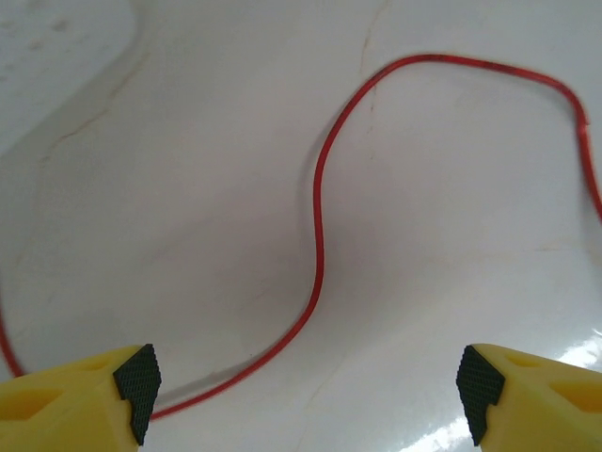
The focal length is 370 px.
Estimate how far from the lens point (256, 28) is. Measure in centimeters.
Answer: approx. 16.5 centimeters
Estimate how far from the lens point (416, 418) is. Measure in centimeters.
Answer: approx. 15.1 centimeters
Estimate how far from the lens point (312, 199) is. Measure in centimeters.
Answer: approx. 15.9 centimeters
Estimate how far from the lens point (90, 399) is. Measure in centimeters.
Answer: approx. 6.7 centimeters
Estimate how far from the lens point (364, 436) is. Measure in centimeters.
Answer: approx. 15.3 centimeters
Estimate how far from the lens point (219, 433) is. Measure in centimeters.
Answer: approx. 16.0 centimeters
